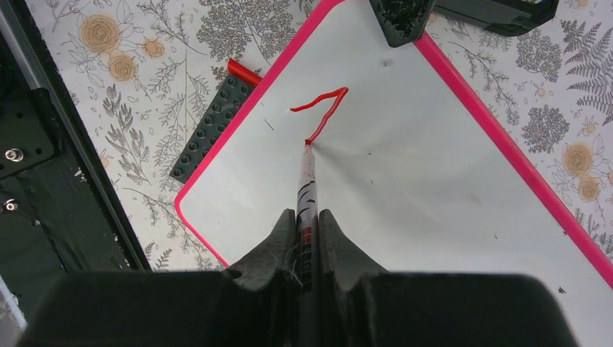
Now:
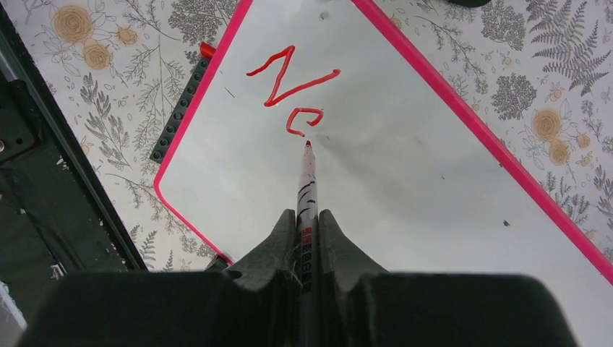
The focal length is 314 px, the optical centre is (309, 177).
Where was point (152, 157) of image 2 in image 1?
[172, 173]
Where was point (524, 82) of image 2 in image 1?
[557, 114]
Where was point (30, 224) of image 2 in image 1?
[44, 236]
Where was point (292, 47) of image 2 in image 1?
[345, 88]
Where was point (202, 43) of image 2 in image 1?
[230, 59]
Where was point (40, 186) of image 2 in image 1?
[57, 198]
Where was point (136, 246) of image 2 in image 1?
[150, 264]
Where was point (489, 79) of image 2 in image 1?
[521, 110]
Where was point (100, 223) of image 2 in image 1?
[115, 238]
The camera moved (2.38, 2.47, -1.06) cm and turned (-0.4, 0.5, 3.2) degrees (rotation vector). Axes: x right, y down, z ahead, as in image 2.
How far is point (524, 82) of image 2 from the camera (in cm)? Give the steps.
In image 1: (557, 114)
Lens distortion: small
Without the rotation = (557, 114) rotated by (0.4, -0.5, -3.2) degrees = (549, 99)
Shift in x = 549 − 524 = 25 px
Pixels from centre = 549 − 309 = 240 px
Depth = (focal length × move right − pixels from centre × move ahead) / shift = (314 × 2.38 − 240 × (-1.06)) / 25 = (747.32 − (-254.4)) / 25 = 1001.72 / 25 = 40.1 cm
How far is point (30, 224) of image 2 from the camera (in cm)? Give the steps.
In image 1: (44, 236)
Lens distortion: small
Without the rotation = (44, 236) rotated by (0.4, -0.5, -3.2) degrees = (43, 249)
Shift in y = 249 − 224 = 25 px
Pixels from centre = 249 − 177 = 72 px
Depth = (focal length × move down − pixels from centre × move ahead) / shift = (314 × 2.47 − 72 × (-1.06)) / 25 = (775.58 − (-76.32)) / 25 = 851.9 / 25 = 34.1 cm
